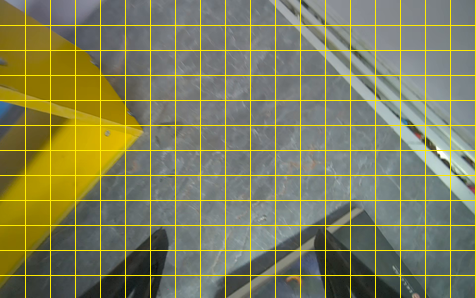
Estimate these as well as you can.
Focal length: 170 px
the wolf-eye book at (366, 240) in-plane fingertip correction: Right 132 millimetres, down 74 millimetres.
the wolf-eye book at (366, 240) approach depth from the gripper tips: 50 millimetres.
